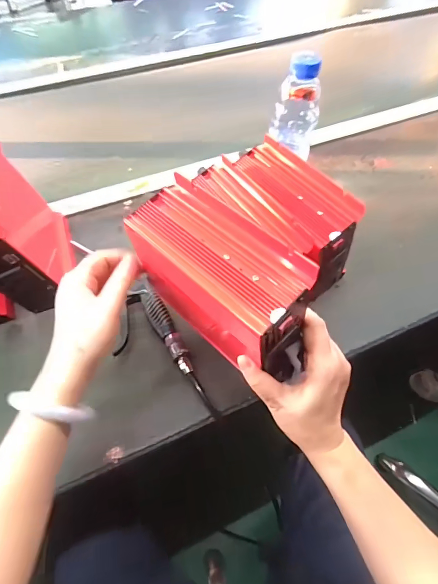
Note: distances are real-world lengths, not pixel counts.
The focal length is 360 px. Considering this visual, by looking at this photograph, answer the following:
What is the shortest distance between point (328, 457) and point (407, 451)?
993 millimetres

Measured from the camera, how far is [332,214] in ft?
1.356

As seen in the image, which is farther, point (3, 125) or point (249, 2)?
point (249, 2)

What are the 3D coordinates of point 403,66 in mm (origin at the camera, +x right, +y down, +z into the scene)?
(598, -729, 1174)

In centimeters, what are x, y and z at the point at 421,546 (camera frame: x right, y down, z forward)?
(18.1, 22.8, 32.5)

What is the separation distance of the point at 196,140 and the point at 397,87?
2.817ft

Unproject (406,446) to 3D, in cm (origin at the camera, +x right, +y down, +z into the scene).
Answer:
(58.3, 48.3, 113.1)

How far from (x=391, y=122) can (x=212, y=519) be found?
3.601ft

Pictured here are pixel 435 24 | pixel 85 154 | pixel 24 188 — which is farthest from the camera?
pixel 435 24

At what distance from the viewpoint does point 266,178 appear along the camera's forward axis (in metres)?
0.446

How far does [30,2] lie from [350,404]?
1.607 metres

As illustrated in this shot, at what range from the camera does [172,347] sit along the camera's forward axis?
46.0 cm

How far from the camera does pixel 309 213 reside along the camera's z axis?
423 millimetres

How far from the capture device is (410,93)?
1.192 meters

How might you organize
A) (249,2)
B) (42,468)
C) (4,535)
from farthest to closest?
(249,2) → (42,468) → (4,535)

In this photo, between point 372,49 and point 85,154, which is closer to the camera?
point 85,154

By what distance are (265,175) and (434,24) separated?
1.081 m

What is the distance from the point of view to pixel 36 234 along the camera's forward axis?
1.805ft

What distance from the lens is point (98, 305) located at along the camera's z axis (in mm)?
333

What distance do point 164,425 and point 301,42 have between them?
1.028 m

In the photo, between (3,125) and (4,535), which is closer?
(4,535)

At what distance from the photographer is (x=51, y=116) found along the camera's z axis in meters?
0.842

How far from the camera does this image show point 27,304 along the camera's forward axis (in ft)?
1.542
